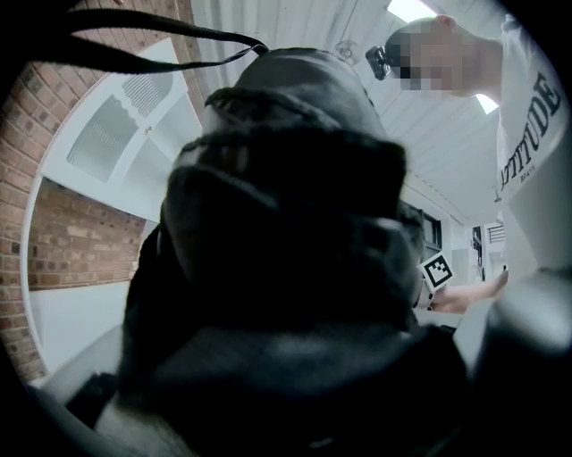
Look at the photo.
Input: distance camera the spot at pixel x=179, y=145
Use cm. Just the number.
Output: 74.2
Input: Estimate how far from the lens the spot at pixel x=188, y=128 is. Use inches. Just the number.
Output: 25.5
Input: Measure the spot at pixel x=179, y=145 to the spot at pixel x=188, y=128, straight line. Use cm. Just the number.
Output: 17.5
